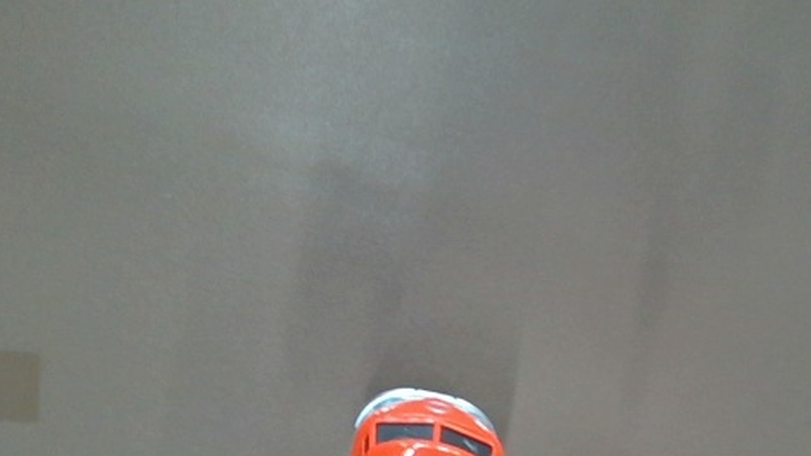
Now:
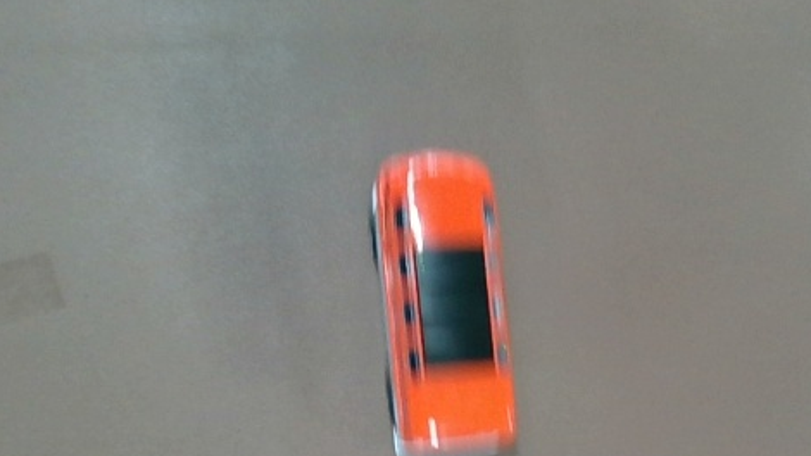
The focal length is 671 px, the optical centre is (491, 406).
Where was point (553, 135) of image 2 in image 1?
[672, 413]
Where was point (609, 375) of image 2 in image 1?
out of view
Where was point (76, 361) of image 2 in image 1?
out of view
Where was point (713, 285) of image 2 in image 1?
out of view
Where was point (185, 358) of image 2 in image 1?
out of view
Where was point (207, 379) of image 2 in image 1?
out of view
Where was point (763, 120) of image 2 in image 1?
out of view
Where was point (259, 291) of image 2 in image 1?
out of view
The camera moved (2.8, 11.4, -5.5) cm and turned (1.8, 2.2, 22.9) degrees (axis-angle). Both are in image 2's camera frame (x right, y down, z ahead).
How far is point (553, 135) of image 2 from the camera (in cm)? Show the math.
Match in image 1: (672, 413)
Lens distortion: small
Without the rotation = (672, 413) rotated by (-1.8, -2.2, -22.9) degrees = (638, 368)
Parallax in y = 368 - 135 = 233 px
Pixels from centre = 368 - 406 = -38 px
Depth = (focal length * move down - pixels from centre * move ahead) / parallax = (671 * 11.4 - (-38) * (-5.5)) / 233 = (7649.4 - 209) / 233 = 7440.4 / 233 = 31.9 cm
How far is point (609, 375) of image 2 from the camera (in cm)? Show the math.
Match in image 1: out of view, so can't triangulate
Depth by eye ≈ 32.3 cm
